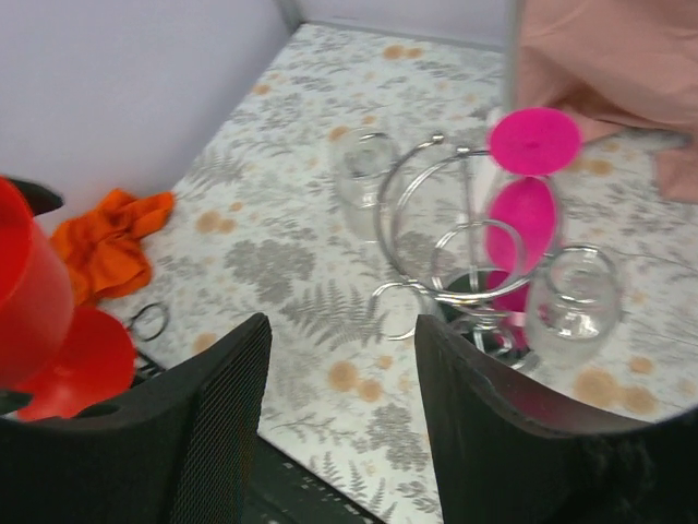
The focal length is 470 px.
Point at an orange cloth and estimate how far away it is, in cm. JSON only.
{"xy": [97, 239], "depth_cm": 75.9}
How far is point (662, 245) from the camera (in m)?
0.562
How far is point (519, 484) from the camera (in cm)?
6.2
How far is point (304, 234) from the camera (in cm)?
72.0
